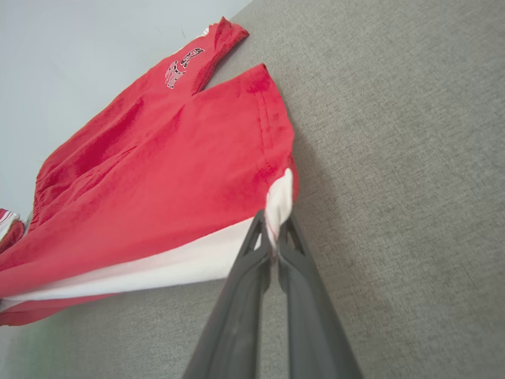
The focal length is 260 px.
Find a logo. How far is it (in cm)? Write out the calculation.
Pixel: (180, 66)
Opposite edges: (166, 83), (195, 48)
Apparent size = sqrt((195 - 166)^2 + (83 - 48)^2) = 45 px
Real size ≈ 5.1 cm
Distance = focal length * real size / apparent size = 260 * 5.1 / 45 = 29.5 cm
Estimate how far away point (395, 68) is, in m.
0.146
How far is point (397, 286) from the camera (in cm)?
10.5
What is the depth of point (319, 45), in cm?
19.4
